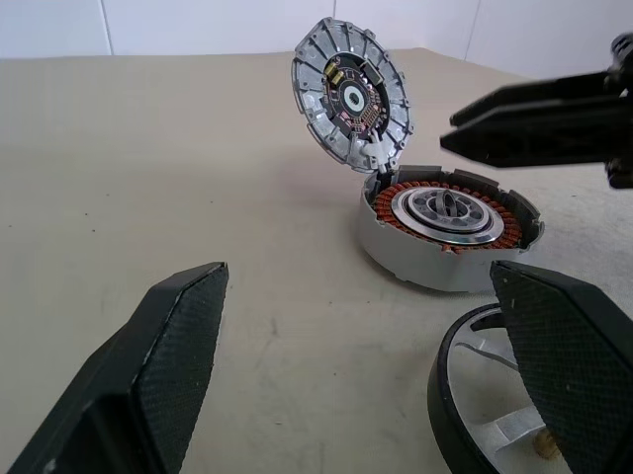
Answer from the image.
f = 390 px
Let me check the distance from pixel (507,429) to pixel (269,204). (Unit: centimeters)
17.6 cm.
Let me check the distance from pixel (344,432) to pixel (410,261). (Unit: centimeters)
8.1 cm.
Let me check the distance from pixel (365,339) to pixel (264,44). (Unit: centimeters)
57.1 cm.
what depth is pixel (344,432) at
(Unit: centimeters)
12.7 cm.
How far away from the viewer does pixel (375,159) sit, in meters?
0.225 m.
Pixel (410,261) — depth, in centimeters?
17.8 cm.
